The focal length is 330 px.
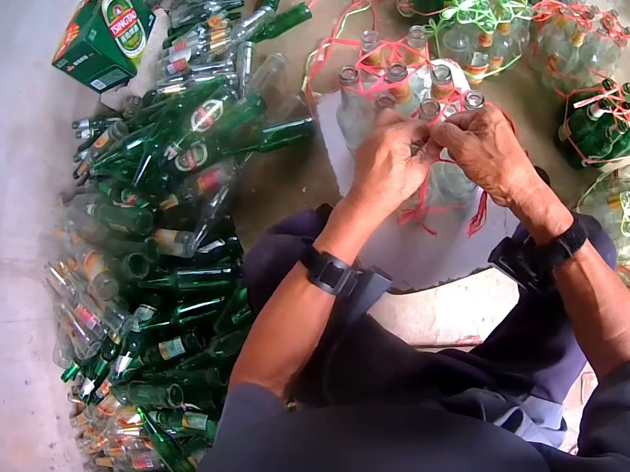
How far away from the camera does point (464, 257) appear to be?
22.44 inches

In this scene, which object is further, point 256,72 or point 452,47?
point 256,72

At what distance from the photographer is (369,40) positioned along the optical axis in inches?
15.64

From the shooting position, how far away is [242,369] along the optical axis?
1.105 ft

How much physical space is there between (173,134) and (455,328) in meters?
0.889

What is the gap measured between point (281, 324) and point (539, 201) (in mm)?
272

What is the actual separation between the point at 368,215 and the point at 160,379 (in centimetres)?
74.5

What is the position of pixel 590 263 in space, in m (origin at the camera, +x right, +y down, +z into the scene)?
(0.240, 0.026, 0.218)

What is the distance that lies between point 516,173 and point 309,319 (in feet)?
0.810

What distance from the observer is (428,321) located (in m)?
0.787

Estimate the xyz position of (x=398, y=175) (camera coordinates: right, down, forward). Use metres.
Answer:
(0.084, -0.062, 0.324)

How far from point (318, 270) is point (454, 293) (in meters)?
0.572

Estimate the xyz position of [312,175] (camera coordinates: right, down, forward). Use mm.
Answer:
(-9, -172, 941)

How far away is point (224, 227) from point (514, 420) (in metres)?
0.820

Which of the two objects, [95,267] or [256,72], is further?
[256,72]

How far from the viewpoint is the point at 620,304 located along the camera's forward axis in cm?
20.2

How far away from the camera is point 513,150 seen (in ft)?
0.798

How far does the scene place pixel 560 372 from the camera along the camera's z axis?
32.3 cm

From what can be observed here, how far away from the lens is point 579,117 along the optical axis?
565mm

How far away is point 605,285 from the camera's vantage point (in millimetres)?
211
